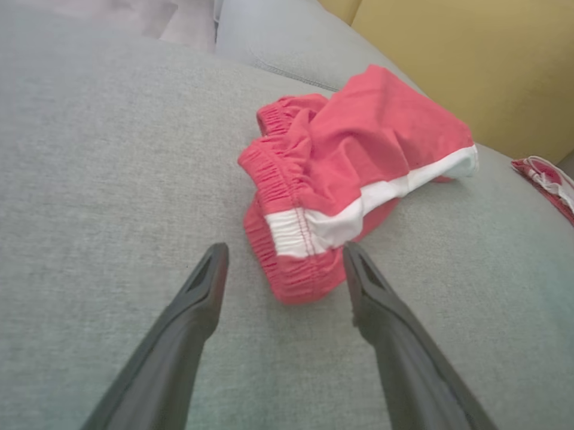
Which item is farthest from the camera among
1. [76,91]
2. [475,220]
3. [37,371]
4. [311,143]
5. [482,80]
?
[482,80]

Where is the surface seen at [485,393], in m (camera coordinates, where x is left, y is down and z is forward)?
(-0.115, 0.104, 0.161)

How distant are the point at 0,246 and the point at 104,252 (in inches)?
1.59

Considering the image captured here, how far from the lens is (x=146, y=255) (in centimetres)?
13.9

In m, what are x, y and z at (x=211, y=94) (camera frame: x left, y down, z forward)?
(0.067, -0.109, 0.266)

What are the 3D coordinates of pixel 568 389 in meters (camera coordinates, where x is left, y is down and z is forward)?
(-0.199, 0.123, 0.191)

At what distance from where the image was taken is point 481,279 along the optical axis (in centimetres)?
22.2

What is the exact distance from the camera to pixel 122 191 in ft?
0.52

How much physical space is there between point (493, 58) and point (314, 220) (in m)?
0.88

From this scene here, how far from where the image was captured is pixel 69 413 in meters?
0.10

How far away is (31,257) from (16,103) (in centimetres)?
11.8

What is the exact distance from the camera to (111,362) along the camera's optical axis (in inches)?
4.26

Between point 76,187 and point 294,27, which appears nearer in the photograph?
point 76,187

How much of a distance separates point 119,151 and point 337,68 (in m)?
0.58

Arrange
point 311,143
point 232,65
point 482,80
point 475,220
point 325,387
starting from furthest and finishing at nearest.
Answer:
point 482,80, point 232,65, point 475,220, point 311,143, point 325,387

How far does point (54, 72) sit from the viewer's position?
210 millimetres

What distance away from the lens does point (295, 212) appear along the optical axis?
12.9 centimetres

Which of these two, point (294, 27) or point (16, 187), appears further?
point (294, 27)

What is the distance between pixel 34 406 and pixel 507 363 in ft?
0.82

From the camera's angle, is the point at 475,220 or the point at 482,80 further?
the point at 482,80

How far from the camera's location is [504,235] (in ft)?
0.92

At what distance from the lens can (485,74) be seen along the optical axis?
74.1 centimetres

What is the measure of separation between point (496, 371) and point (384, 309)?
16.2 cm
